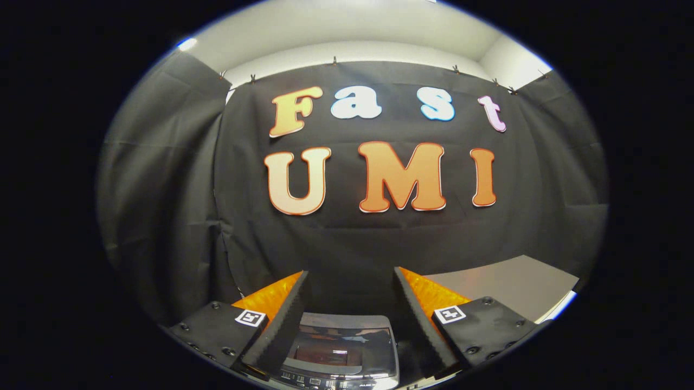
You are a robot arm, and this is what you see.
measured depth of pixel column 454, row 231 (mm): 675
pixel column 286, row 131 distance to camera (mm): 767
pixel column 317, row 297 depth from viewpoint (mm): 709
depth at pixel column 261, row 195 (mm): 755
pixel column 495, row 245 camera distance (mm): 662
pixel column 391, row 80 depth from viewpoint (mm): 766
